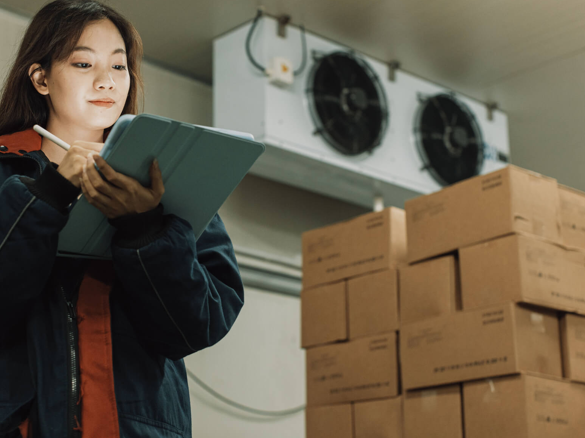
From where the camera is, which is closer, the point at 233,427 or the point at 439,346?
the point at 439,346

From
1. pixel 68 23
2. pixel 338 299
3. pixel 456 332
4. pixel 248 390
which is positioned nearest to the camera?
pixel 68 23

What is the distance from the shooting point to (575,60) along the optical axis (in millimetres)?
3338

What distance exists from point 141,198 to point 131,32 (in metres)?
0.44

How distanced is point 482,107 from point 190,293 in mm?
2957

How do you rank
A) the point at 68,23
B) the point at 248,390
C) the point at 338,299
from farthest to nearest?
the point at 248,390 → the point at 338,299 → the point at 68,23

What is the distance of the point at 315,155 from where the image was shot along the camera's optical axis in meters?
2.95

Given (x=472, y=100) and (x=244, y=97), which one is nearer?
(x=244, y=97)

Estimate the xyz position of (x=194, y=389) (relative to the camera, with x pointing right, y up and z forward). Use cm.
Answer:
(-37, -64, 302)

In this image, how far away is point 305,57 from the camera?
9.87 feet

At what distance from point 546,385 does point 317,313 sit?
837mm

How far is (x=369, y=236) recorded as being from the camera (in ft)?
8.83

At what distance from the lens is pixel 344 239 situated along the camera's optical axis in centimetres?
276

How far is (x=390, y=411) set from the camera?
95.7 inches

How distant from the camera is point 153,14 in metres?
2.91

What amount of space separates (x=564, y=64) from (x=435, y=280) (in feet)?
4.68

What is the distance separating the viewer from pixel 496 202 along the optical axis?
2.31m

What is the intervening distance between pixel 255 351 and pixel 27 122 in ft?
7.47

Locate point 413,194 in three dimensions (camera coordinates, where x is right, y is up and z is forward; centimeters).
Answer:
(49, 10, 334)

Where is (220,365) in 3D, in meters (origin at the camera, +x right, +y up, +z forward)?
(-0.28, -0.57, 3.14)

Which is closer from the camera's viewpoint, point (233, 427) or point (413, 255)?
point (413, 255)

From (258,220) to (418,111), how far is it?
793 millimetres

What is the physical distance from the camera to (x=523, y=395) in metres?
2.11
